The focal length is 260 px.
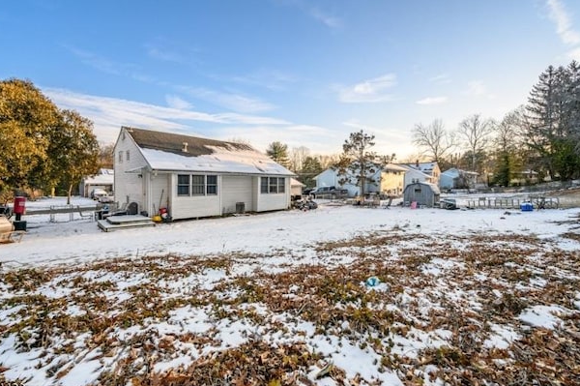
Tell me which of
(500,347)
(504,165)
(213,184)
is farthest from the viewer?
(504,165)

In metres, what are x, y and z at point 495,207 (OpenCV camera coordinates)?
(15.41, 1.07, 20.11)

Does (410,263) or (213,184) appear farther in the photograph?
(213,184)

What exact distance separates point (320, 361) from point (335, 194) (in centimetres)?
3281

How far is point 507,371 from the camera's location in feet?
8.58

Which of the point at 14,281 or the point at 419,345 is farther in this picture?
the point at 14,281

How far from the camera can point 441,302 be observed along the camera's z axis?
417 cm

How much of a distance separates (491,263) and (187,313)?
6.54m

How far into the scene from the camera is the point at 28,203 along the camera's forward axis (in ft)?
91.1

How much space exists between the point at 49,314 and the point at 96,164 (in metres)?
11.4

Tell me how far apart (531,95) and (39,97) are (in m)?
48.7

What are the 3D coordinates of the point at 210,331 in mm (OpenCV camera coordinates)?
(-1005, 1726, 3239)

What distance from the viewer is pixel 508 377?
2.52m

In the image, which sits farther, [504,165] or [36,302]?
[504,165]

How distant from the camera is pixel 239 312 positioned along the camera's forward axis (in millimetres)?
3670

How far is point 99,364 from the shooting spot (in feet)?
8.51

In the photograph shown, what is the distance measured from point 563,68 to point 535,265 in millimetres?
40995

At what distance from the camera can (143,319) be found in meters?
3.44

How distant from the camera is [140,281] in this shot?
4.90 metres

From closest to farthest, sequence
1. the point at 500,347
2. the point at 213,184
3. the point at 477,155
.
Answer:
the point at 500,347
the point at 213,184
the point at 477,155

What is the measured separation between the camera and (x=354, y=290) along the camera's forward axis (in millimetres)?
4452

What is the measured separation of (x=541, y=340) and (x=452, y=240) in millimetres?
6445

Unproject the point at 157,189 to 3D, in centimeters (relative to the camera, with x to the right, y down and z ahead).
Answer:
(-706, -21, 1353)
